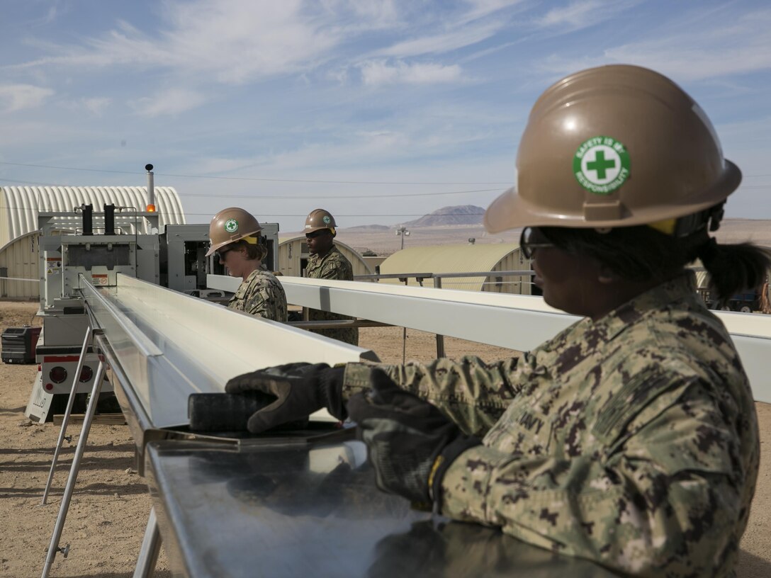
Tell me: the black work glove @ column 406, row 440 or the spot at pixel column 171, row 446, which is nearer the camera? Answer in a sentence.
Pretty sure it's the black work glove @ column 406, row 440.
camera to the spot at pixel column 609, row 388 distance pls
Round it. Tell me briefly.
Around 1.4 metres.
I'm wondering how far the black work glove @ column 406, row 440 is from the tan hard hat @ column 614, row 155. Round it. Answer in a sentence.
I'd say 0.4 metres.
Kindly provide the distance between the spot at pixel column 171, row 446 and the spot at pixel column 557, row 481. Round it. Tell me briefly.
Approximately 0.6 metres.
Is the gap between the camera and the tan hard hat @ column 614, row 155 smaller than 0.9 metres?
no
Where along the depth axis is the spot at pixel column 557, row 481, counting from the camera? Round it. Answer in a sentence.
That's 1.3 metres.
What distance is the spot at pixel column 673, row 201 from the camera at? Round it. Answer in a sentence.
It's about 1.4 metres away.
